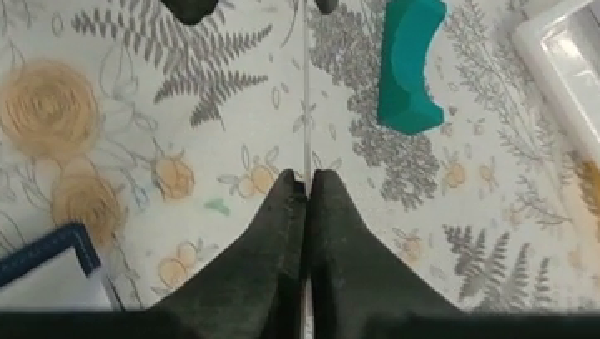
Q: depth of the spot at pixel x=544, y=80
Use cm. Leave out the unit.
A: 45.1
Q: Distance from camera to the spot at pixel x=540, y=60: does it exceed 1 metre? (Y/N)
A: N
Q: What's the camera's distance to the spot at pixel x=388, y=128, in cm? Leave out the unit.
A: 38.2
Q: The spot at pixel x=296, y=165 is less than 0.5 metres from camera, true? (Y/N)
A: Y
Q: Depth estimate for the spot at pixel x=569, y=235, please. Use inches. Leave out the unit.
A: 18.0
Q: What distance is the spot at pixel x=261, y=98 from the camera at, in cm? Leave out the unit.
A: 33.6
